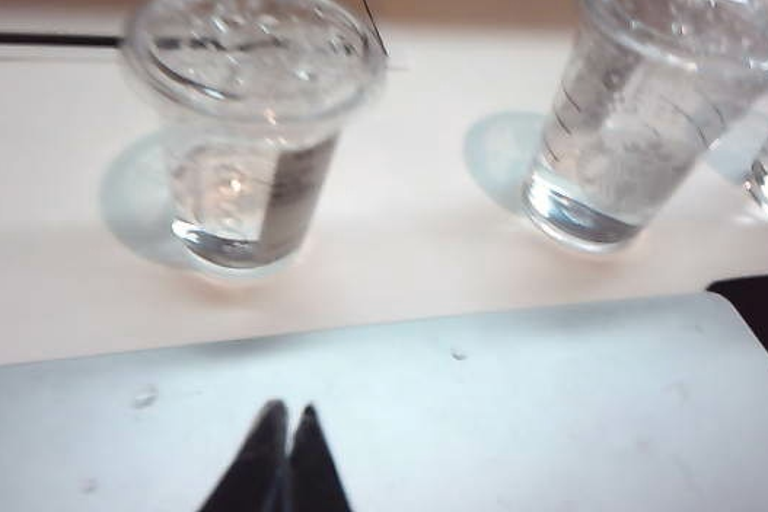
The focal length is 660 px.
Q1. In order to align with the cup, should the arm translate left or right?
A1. left

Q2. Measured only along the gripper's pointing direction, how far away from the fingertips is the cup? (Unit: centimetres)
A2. 13.5

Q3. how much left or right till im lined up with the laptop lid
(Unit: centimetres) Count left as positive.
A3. -0.4

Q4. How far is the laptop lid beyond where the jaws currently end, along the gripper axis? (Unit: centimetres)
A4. 9.7

